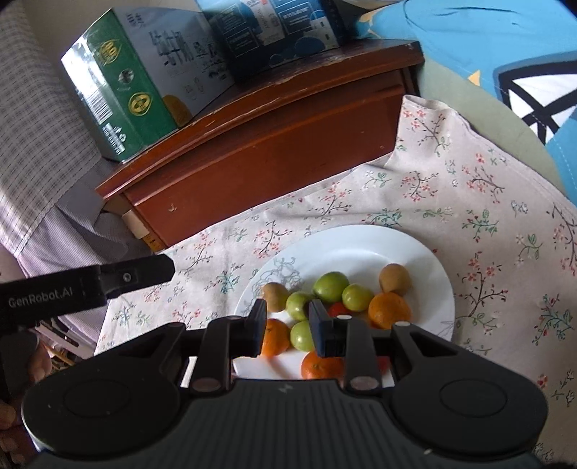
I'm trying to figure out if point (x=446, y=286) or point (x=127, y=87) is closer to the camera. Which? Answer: Point (x=446, y=286) sits closer.
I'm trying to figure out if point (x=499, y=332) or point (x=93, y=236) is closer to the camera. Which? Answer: Point (x=499, y=332) sits closer.
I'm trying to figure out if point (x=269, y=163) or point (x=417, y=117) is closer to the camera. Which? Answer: Point (x=417, y=117) sits closer.
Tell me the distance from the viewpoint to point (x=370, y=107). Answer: Estimated at 0.301 meters.
